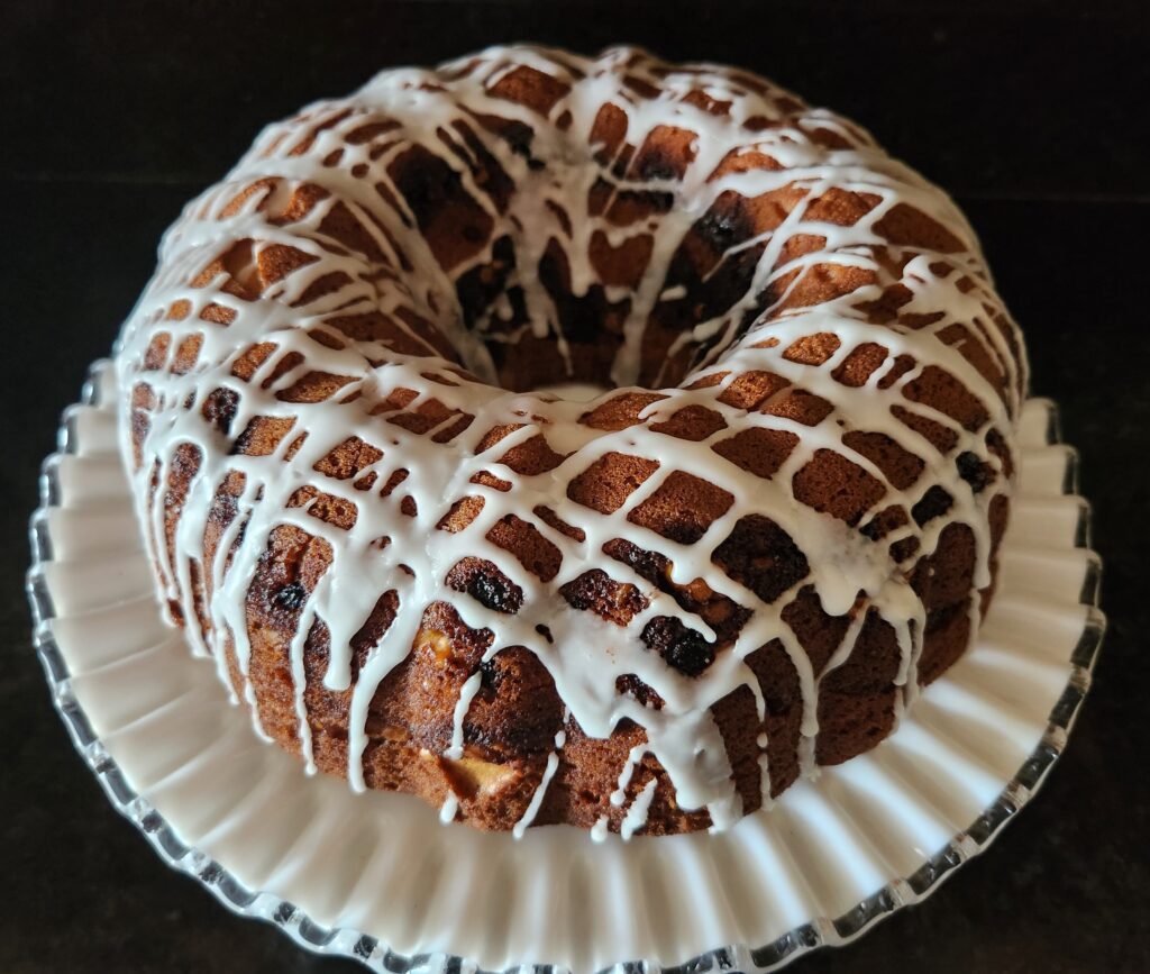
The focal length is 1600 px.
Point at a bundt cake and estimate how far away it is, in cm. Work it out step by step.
Position in the image: (573, 439)
Opposite edges: (125, 411), (1007, 467)
Size in pixels = sqrt((1007 - 125)^2 + (467 - 411)^2) = 884 px
Actual size ≈ 24.5 cm
Distance = focal length * actual size / size in pixels = 1600 * 24.5 / 884 = 44.3 cm
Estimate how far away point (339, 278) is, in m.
0.48
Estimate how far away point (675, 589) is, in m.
0.41
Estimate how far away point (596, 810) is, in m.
0.44
